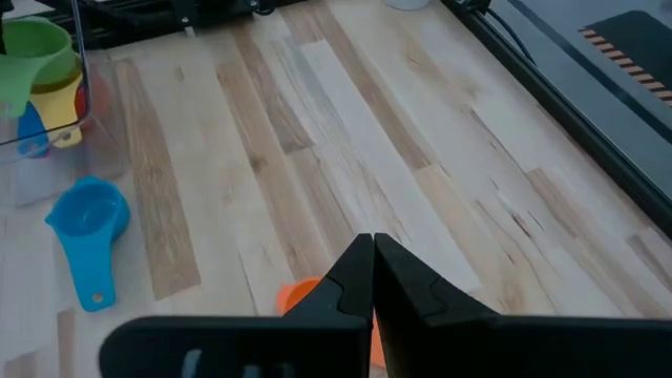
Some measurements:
From the camera's view, relative to the blue cup at x=87, y=219, the small orange-red plastic scoop-cup at x=292, y=293 is on the right.
In this shot, the vertical image direction of the blue cup at x=87, y=219 with respect to the small orange-red plastic scoop-cup at x=292, y=293 is up.
